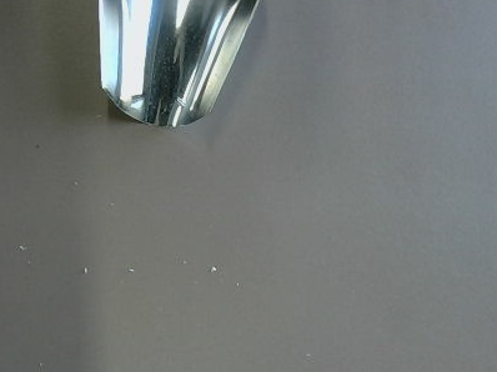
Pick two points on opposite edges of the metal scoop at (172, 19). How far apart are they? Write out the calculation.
Actual size ≈ 8.7 cm
Edges: (100, 19), (250, 19)
Size in the image = 250 - 100 = 150 px
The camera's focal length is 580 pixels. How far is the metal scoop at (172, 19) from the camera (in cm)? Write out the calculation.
Depth = focal length × actual size / size in the image = 580 × 8.7 / 150 = 33.6 cm
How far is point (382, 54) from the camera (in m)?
0.361
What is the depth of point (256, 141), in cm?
36.3
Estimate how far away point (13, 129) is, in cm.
36.4
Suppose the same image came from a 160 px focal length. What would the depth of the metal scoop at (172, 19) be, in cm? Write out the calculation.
Depth = focal length × actual size / size in the image = 160 × 8.7 / 150 = 9.3 cm
